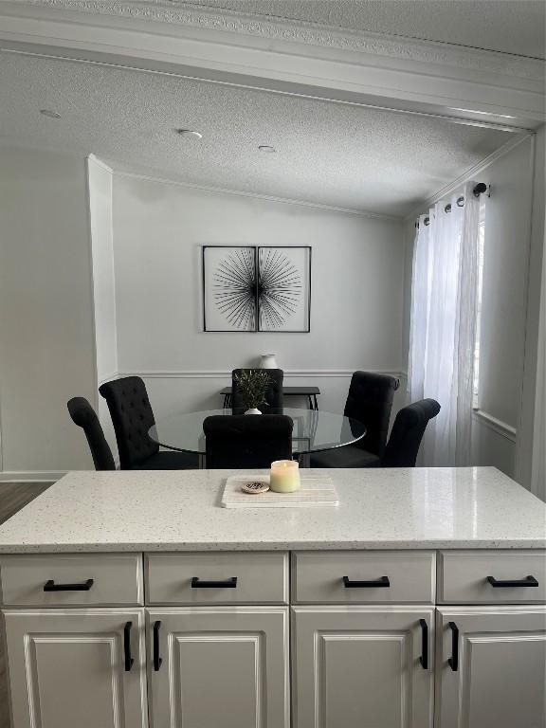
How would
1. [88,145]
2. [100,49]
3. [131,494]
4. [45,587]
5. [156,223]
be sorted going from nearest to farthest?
1. [45,587]
2. [131,494]
3. [100,49]
4. [88,145]
5. [156,223]

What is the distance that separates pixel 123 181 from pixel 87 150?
2.36 ft

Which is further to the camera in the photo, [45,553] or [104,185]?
[104,185]

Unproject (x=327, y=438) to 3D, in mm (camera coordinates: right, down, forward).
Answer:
(307, 419, 2941)

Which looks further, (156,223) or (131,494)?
(156,223)

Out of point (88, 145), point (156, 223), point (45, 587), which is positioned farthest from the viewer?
point (156, 223)

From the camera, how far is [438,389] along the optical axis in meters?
3.84

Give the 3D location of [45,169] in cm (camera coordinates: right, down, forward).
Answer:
(-196, -168, 450)

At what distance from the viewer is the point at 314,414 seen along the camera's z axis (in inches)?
143

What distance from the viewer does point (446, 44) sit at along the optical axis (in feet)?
7.22

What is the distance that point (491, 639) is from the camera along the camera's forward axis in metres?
1.39

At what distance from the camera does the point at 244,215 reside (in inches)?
204

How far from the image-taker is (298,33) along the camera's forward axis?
2.20 metres

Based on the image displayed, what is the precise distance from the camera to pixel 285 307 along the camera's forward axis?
5.30m

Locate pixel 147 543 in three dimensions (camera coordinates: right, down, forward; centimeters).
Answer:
(-33, 47, 136)

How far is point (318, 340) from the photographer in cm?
536

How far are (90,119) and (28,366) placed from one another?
2.18m

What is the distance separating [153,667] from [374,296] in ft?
14.6

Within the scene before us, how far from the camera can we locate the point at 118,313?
5.24 metres

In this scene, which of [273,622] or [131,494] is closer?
[273,622]

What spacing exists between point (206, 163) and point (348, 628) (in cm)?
390

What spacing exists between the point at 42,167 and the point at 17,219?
50 centimetres

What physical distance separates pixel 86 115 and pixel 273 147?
1.29m
